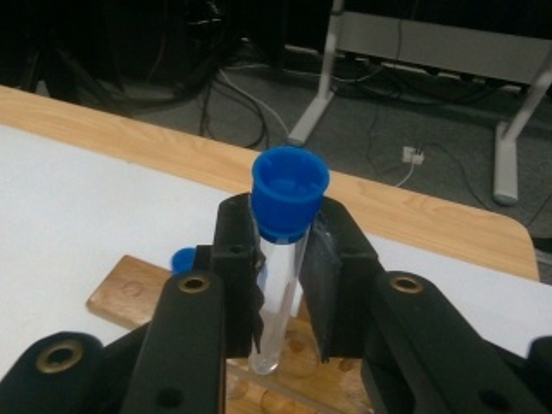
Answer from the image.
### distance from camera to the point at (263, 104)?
174.0 centimeters.

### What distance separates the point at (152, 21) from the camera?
137.7 centimeters.

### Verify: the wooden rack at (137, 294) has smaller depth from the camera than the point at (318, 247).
No.

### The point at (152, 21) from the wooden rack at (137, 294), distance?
146.1 centimeters.

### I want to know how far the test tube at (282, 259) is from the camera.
8.4 centimeters.

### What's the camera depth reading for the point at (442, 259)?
33.1 centimeters.

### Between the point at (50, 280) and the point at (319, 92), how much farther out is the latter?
140.7 centimeters.

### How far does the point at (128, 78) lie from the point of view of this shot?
153.0 centimeters.

